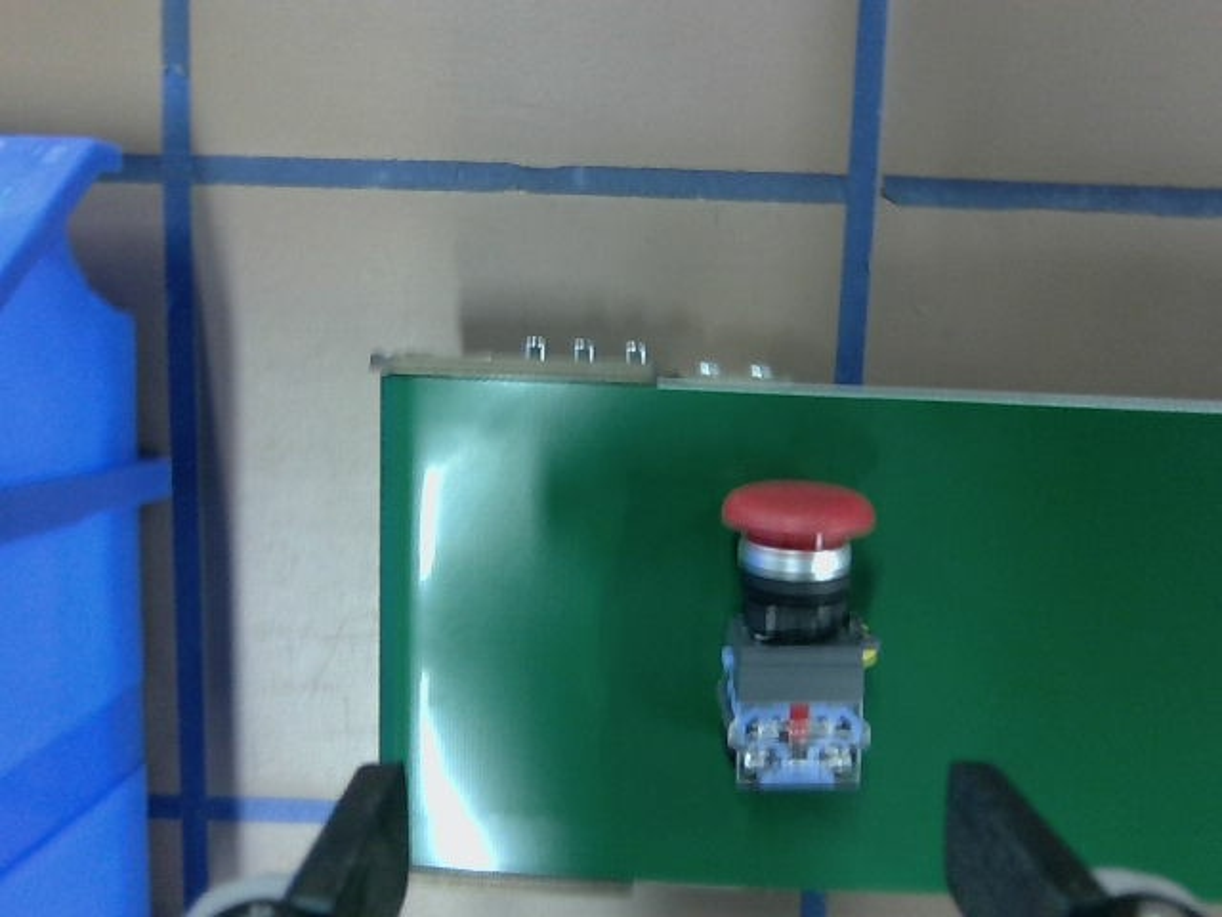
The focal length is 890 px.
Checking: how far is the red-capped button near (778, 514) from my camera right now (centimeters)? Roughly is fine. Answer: Approximately 24 cm
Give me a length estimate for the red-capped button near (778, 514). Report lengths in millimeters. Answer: Approximately 42 mm
